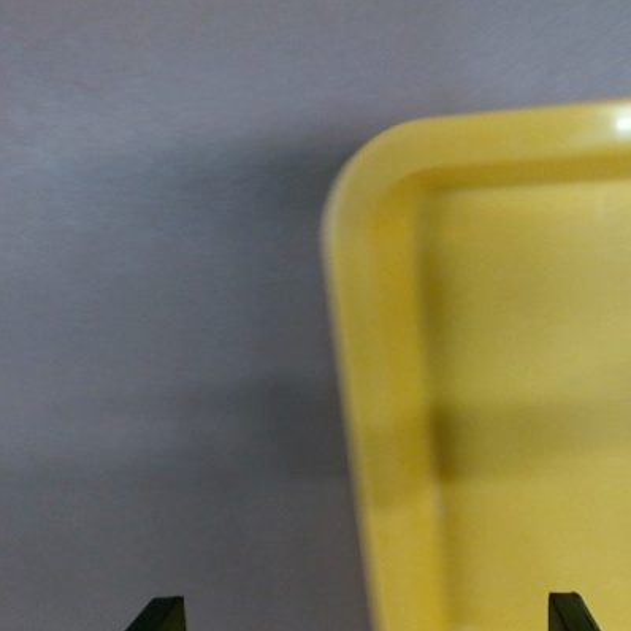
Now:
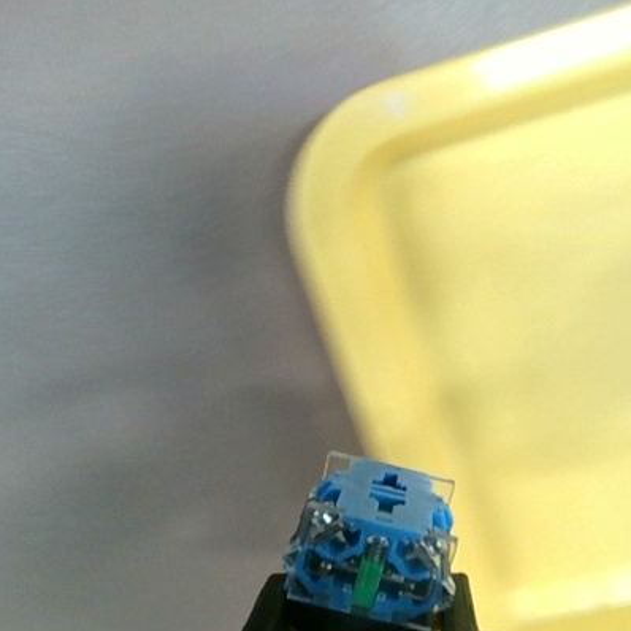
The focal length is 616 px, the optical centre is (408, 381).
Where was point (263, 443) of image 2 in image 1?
[259, 424]
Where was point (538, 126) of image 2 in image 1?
[572, 188]
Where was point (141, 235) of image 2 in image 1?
[195, 209]
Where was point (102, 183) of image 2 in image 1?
[171, 155]
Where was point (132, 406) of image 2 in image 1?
[150, 360]
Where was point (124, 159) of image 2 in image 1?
[195, 138]
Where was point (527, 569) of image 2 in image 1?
[479, 610]
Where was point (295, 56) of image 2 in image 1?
[364, 80]
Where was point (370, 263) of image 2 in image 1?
[388, 280]
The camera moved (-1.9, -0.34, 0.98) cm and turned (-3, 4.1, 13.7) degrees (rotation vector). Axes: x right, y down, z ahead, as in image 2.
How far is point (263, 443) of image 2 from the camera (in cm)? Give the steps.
Match in image 1: (259, 424)
Lens distortion: small
With the camera's turn undone = (259, 424) rotated by (3, -4.1, -13.7) degrees = (223, 432)
Disparity in x = 223 - 263 = -40 px
Pixels from centre = 223 - 408 = -185 px
Depth = (focal length * move right - pixels from centre * move ahead) / disparity = (616 * (-1.9) - (-185) * 0.98) / (-40) = (-1170.4 - (-181.3)) / (-40) = -989.1 / (-40) = 24.7 cm
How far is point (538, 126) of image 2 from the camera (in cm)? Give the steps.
Match in image 1: (572, 188)
Lens distortion: small
With the camera's turn undone = (572, 188) rotated by (3, -4.1, -13.7) degrees = (475, 127)
Disparity in x = 475 - 538 = -63 px
Pixels from centre = 475 - 408 = 67 px
Depth = (focal length * move right - pixels from centre * move ahead) / disparity = (616 * (-1.9) - 67 * 0.98) / (-63) = (-1170.4 - 65.66) / (-63) = -1236.06 / (-63) = 19.6 cm
